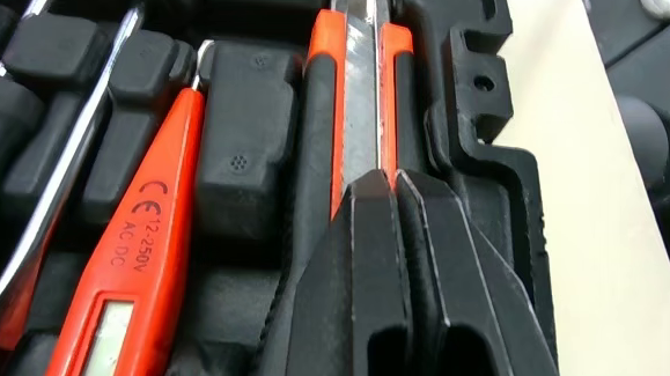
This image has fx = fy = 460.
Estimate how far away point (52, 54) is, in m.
0.109
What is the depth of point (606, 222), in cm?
12.1
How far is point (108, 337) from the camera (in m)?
0.082
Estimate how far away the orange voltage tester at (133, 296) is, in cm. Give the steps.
True span ≈ 1.9 cm
Opposite edges: (81, 277), (179, 313)
Span in the image = √((179 − 81)² + (313 − 277)²) = 104 px
Depth = focal length × true span ÷ span in the image = 460 × 1.9 ÷ 104 = 8.4 cm
